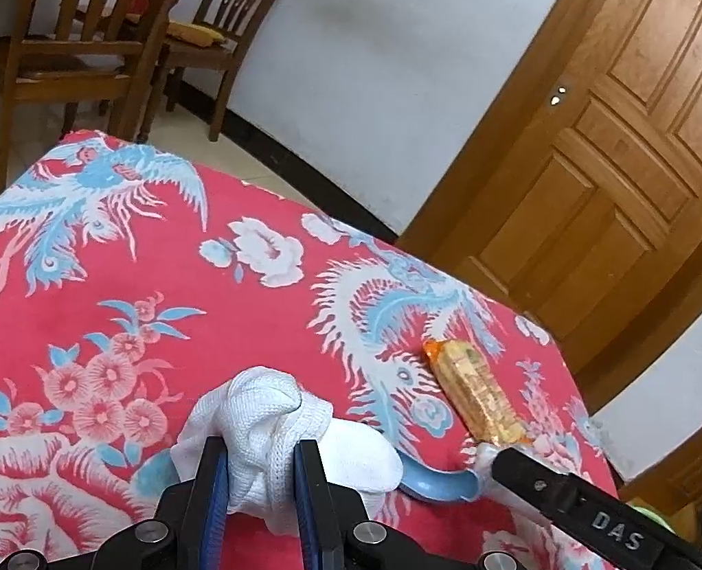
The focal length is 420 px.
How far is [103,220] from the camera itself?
0.230 m

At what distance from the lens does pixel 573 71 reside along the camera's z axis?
1.273 metres

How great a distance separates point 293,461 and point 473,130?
1.431 meters

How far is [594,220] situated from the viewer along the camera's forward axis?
1.389 meters

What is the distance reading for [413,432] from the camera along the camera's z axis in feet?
0.786

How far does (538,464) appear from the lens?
177mm

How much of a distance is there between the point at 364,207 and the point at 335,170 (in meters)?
0.186

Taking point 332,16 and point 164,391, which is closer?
point 164,391

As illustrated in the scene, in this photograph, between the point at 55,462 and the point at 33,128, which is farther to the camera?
the point at 33,128

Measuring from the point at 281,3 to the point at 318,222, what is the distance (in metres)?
1.611

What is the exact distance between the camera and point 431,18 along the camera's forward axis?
4.171 feet

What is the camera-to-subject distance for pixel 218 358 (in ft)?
0.666

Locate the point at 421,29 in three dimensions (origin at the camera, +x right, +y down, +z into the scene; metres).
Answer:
(0.292, -0.909, 1.305)

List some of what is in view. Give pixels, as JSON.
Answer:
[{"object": "panelled wooden door", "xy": [639, 124]}]

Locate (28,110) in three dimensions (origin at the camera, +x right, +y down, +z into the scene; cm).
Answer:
(-124.9, -78.4, 126.0)

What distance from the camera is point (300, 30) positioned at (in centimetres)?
150.2

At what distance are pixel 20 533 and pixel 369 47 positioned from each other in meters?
1.652

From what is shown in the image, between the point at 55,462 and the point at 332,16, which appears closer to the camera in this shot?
the point at 55,462
